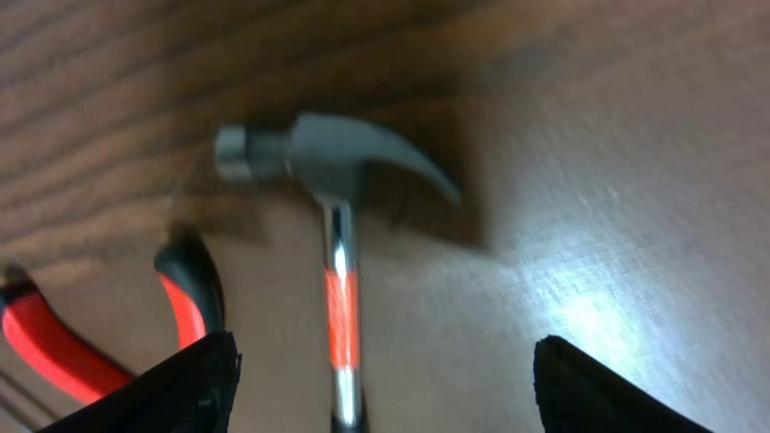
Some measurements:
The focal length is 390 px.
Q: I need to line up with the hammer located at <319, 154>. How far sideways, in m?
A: Left 0.017 m.
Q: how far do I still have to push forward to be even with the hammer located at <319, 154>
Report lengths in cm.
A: 3.0 cm.
